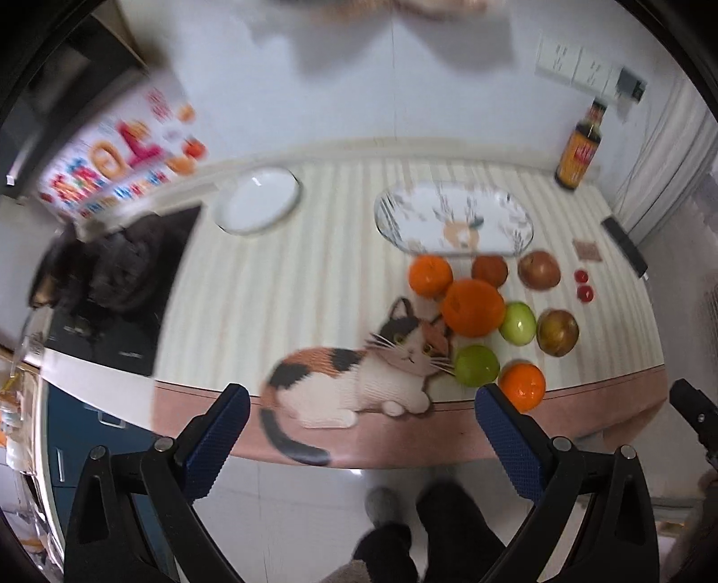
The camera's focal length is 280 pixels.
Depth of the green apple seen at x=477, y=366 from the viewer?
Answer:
about 30.5 centimetres
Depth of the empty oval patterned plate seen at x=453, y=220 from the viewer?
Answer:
about 43.5 centimetres
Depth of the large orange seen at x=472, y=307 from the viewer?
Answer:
about 30.7 centimetres
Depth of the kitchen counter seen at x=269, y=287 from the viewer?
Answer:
about 42.0 centimetres
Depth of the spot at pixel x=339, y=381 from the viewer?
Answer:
about 35.2 centimetres
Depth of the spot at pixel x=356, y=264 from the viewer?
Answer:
about 42.3 centimetres
